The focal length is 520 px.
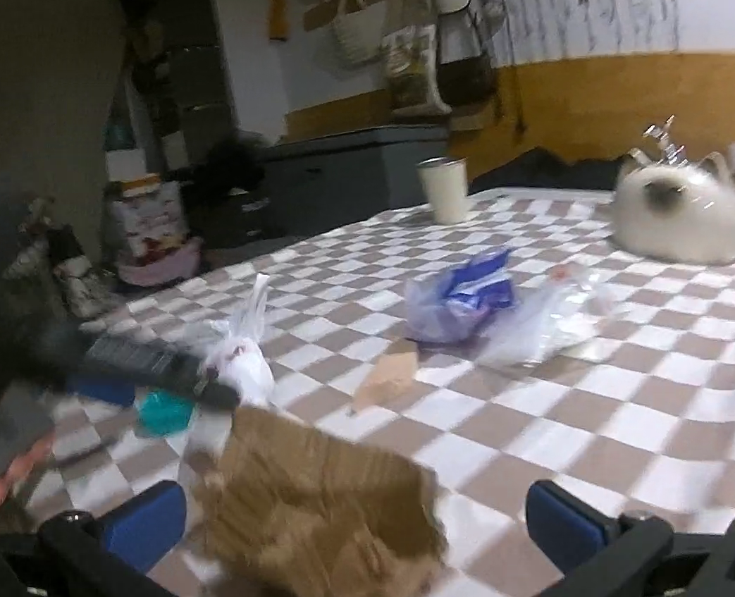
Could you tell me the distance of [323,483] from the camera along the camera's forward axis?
0.675 feet

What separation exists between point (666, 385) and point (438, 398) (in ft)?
0.50

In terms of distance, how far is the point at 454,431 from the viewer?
29.4 centimetres

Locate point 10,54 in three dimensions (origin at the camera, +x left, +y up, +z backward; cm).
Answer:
(163.9, 119.4, -183.4)

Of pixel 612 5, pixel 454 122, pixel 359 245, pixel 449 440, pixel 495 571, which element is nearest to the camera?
pixel 495 571

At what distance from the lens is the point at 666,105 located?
1.28m

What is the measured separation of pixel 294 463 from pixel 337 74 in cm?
224.7

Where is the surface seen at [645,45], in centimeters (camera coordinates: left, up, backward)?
(-81.4, 77.1, -126.6)

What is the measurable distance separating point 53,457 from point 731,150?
1.61 meters

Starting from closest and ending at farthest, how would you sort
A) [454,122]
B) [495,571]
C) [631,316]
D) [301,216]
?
1. [495,571]
2. [631,316]
3. [454,122]
4. [301,216]

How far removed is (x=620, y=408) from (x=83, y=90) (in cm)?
263.2

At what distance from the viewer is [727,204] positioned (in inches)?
18.53

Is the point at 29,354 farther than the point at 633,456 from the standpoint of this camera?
No

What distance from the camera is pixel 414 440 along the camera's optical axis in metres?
0.29

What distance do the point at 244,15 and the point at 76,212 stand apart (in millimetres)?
1252

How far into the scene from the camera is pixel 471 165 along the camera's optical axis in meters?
1.85

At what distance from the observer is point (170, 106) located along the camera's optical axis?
7.474ft

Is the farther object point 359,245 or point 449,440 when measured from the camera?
point 359,245

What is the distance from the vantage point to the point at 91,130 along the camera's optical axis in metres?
2.22

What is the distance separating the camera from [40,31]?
6.219ft

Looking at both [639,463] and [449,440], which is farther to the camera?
[449,440]

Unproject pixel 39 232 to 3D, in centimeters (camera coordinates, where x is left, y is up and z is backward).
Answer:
(136.1, 30.8, -187.2)

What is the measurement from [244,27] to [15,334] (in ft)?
8.39
